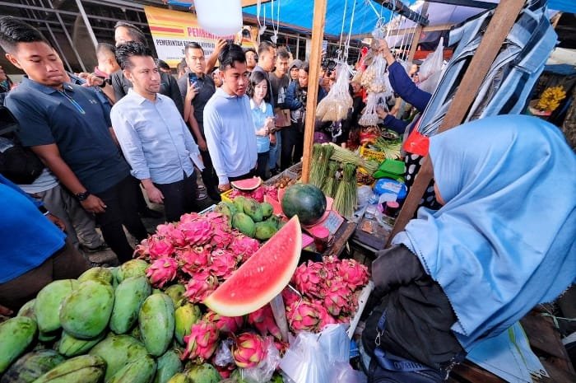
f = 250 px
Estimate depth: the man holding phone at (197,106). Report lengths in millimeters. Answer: Depth: 1914 millimeters.
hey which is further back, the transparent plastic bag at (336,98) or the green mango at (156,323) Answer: The transparent plastic bag is the farther one.
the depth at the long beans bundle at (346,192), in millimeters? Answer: Estimated at 1380 millimeters.
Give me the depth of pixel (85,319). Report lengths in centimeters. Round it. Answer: 57 centimeters or so.
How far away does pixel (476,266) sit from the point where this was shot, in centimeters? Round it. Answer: Looks like 64 centimeters.
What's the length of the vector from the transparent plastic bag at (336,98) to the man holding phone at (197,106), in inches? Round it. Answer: That's roughly 41 inches.
